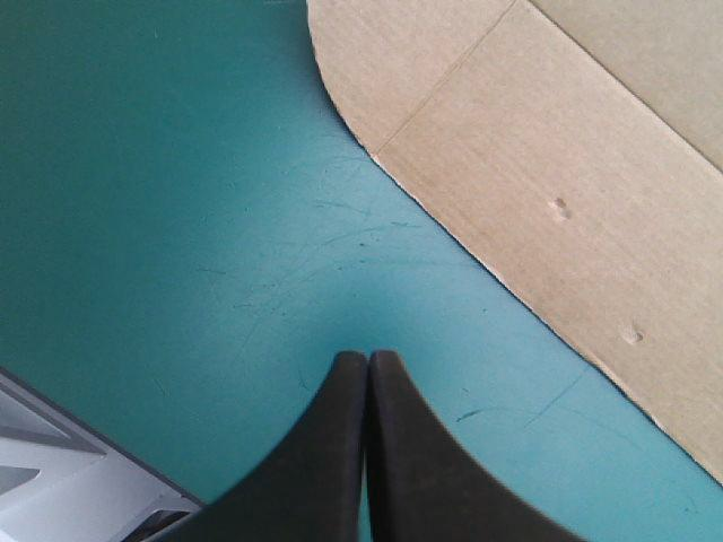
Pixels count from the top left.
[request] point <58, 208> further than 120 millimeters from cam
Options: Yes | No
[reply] Yes
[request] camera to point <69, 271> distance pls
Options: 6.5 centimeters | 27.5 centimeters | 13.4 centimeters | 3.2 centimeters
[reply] 27.5 centimeters
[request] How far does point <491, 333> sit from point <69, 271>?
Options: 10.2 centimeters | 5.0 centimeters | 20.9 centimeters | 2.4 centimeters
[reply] 20.9 centimeters
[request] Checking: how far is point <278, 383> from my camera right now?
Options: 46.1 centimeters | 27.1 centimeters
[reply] 27.1 centimeters
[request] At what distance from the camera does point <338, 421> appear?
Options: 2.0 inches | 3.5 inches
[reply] 3.5 inches
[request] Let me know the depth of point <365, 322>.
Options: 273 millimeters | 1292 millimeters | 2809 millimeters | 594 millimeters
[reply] 273 millimeters
